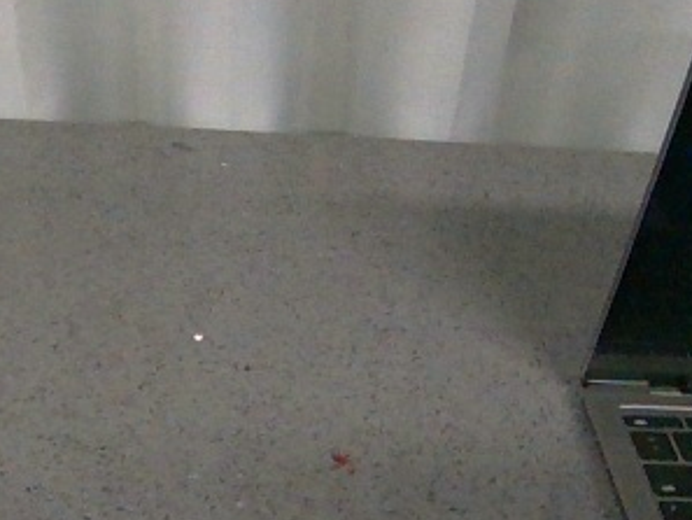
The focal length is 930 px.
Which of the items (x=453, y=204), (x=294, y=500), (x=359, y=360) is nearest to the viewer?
(x=294, y=500)

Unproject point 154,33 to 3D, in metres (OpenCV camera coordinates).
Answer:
(-0.129, -0.153, 0.611)

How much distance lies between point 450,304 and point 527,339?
4.3 centimetres

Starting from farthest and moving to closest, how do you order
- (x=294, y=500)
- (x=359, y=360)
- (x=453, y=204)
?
(x=453, y=204)
(x=359, y=360)
(x=294, y=500)

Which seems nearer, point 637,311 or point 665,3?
point 637,311

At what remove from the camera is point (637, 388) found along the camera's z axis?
1.527 ft

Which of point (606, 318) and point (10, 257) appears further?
point (10, 257)

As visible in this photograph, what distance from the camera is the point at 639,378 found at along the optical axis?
46.6 centimetres

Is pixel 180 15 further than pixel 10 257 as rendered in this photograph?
Yes

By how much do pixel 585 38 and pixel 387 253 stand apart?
0.756ft

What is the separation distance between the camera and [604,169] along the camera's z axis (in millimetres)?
646

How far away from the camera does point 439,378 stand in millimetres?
465

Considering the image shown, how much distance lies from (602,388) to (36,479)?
263 millimetres

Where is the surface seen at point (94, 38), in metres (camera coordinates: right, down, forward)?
(-0.173, -0.152, 0.616)

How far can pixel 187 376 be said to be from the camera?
0.446 metres

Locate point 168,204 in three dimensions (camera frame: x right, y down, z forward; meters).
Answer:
(-0.108, -0.034, 0.561)

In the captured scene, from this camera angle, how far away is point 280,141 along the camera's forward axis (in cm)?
63.5

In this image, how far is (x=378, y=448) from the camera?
16.72 inches

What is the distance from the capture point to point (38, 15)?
58.3 centimetres

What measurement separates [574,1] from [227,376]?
14.30 inches

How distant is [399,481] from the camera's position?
0.412 metres

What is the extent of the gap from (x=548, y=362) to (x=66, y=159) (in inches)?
12.70

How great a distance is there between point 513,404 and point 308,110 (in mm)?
278
